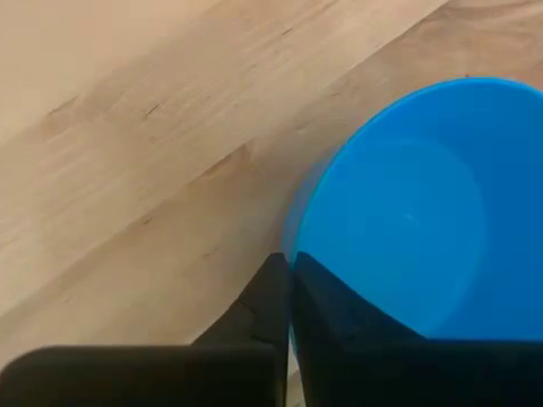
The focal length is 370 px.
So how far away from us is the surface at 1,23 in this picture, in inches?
about 4.3 inches
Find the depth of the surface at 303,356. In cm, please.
about 8.4 centimetres
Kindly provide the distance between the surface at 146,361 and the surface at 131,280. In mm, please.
about 106 millimetres
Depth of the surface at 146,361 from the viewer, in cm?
about 3.4 centimetres
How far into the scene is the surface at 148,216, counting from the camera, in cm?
about 13.0 centimetres
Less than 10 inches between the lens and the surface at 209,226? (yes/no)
yes
